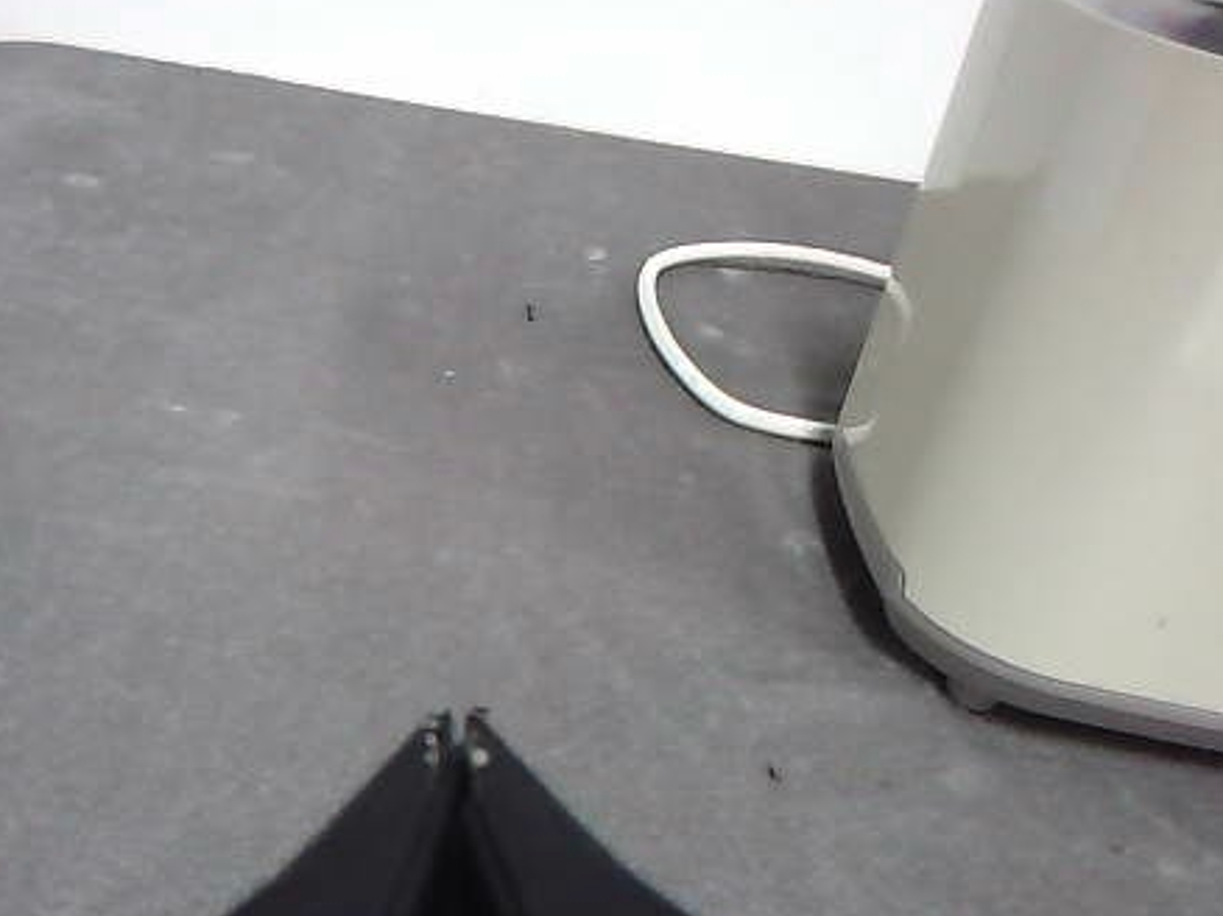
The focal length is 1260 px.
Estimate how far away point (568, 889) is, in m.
0.092
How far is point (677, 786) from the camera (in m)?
0.301
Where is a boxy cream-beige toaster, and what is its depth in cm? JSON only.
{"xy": [1104, 333], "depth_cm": 27.9}
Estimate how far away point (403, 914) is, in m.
0.092
